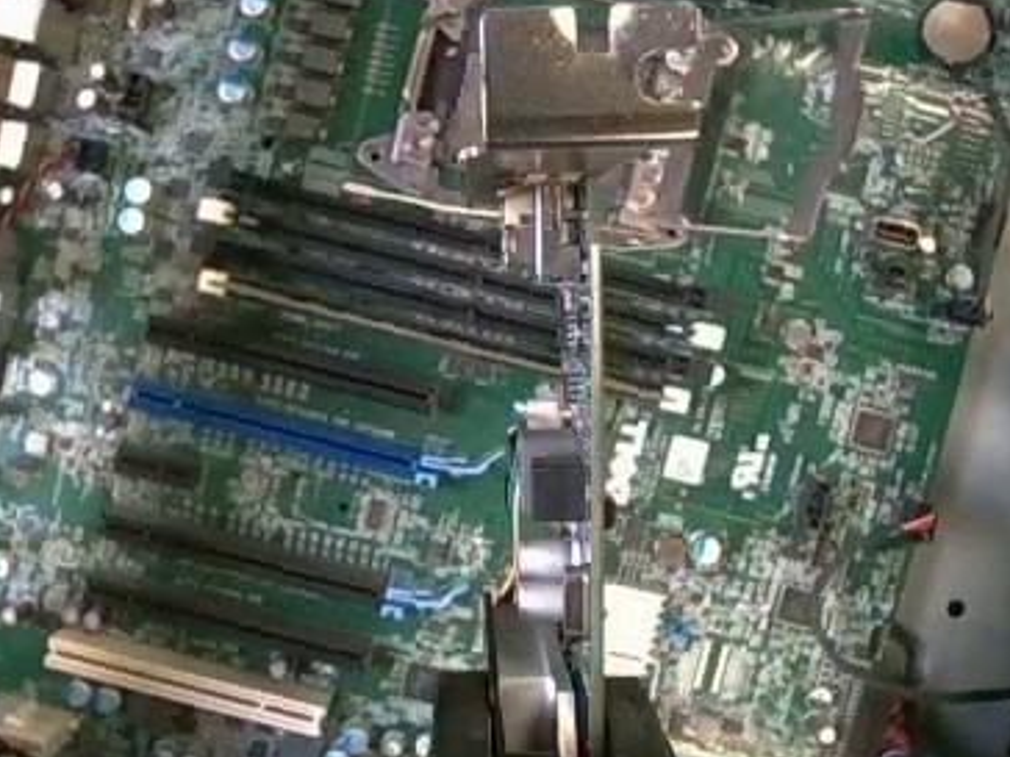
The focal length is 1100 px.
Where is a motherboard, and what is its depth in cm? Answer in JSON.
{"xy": [234, 555], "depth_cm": 32.8}
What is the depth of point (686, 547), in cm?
33.2
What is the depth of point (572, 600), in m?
0.145
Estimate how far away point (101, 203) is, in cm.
33.3
